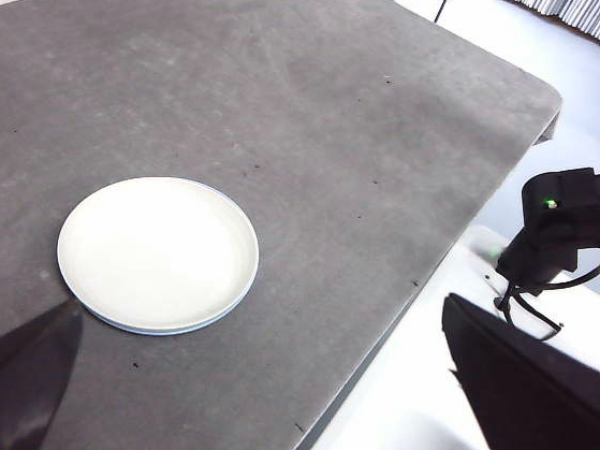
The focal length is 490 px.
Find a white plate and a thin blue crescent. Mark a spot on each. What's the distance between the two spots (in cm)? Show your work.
White plate: at (157, 252), depth: about 53.5 cm
Thin blue crescent: at (235, 304), depth: about 50.6 cm
Difference in the image plane: about 10.1 cm
Depth difference = 53.5 - 50.6 = 2.9 cm
Distance = sqrt(difference in the image plane^2 + depth difference^2) = sqrt(10.1^2 + 2.9^2) = 10.5 cm
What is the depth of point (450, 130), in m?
0.789
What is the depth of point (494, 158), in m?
0.759
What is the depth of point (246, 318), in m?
0.503
